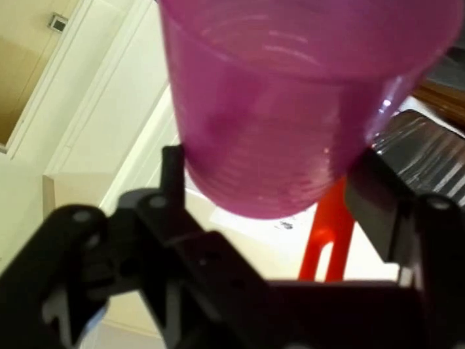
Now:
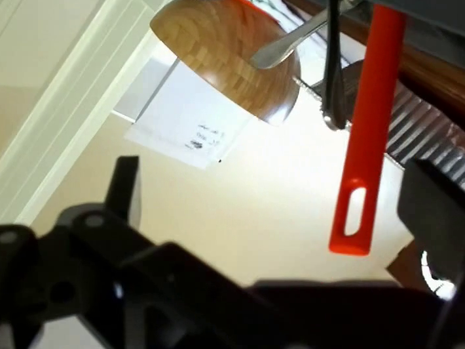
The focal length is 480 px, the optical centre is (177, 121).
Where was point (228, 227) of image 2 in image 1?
hidden
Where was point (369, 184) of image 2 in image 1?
[337, 235]
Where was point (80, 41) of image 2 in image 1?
[148, 123]
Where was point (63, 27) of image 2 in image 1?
[142, 113]
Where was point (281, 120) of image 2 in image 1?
hidden
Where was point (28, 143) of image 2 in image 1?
hidden
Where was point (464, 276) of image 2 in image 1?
on the gripper
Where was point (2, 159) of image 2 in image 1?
hidden
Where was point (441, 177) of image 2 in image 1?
on the gripper
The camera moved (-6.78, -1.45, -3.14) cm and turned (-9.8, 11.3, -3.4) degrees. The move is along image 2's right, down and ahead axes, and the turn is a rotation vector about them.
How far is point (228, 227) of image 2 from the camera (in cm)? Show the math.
Same point in image 1: hidden, so can't triangulate
Depth by eye ≈ 313.7 cm
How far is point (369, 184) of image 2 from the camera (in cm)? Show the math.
Same point in image 1: (337, 235)
Lens distortion: small
Corrected for the turn = (337, 235) rotated by (9.8, -11.3, 3.4) degrees = (230, 154)
Disparity in x = 230 - 369 = -139 px
Pixels from centre = 230 - 177 = 53 px
Depth = (focal length * move right - pixels from centre * move ahead) / disparity = (480 * (-6.78) - 53 * (-3.14)) / (-139) = (-3254.4 - (-166.42)) / (-139) = -3087.98 / (-139) = 22.2 cm
